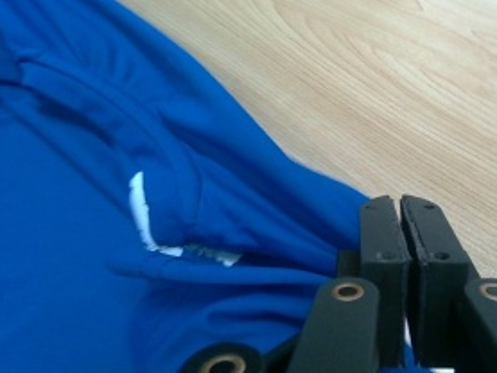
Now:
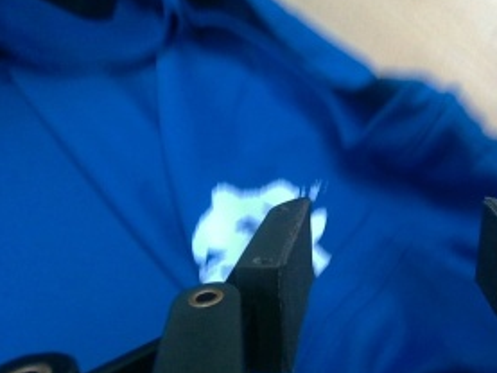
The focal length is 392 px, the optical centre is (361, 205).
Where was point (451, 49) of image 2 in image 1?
[345, 47]
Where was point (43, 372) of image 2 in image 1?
on the gripper
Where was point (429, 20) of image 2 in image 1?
[326, 23]
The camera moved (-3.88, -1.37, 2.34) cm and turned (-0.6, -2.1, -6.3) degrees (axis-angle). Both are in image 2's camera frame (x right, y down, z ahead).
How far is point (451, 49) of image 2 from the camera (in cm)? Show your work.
Same point in image 1: (345, 47)
Lens distortion: small
Without the rotation = (345, 47) rotated by (0.6, 2.1, 6.3) degrees = (377, 42)
Parallax in x = 377 - 451 = -74 px
Pixels from centre = 377 - 361 = 16 px
Depth = (focal length * move right - pixels from centre * move ahead) / parallax = (392 * (-3.88) - 16 * 2.34) / (-74) = (-1520.96 - 37.44) / (-74) = -1558.4 / (-74) = 21.1 cm
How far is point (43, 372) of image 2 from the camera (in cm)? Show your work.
Same point in image 1: it moves with the camera, so can't triangulate
Depth ~ 5.3 cm
